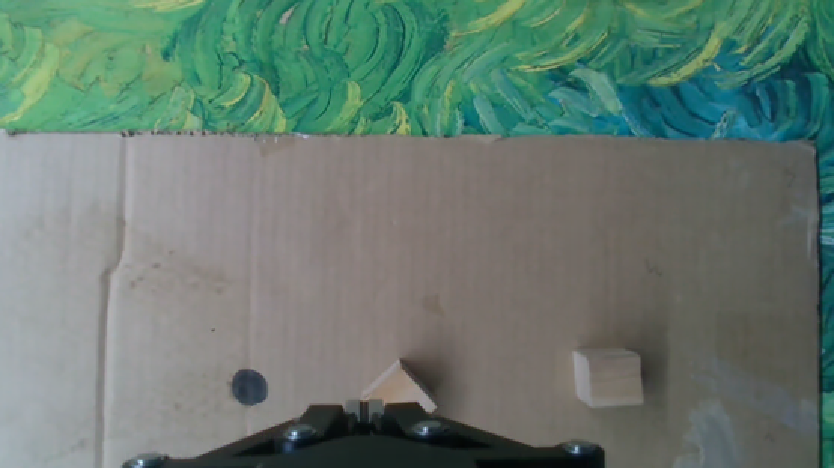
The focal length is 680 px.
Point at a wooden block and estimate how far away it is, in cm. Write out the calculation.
Pixel: (607, 369)
Edges: (608, 349), (608, 407)
Span in the image = 407 - 349 = 58 px
Actual span ≈ 3.2 cm
Depth = focal length * actual span / span in the image = 680 * 3.2 / 58 = 37.5 cm
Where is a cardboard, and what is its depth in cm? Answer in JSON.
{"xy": [327, 255], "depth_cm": 41.7}
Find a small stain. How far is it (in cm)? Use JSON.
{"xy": [249, 384], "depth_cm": 41.4}
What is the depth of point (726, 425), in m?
0.416
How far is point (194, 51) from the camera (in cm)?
42.6
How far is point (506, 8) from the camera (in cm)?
42.9
